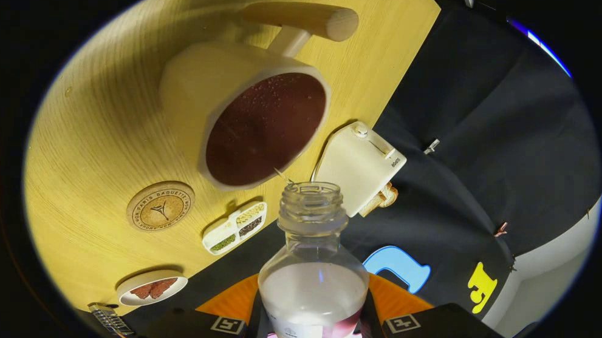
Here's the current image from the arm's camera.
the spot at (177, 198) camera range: 18.9 cm
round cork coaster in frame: true
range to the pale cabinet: not in frame
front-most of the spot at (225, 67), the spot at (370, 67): the spot at (225, 67)
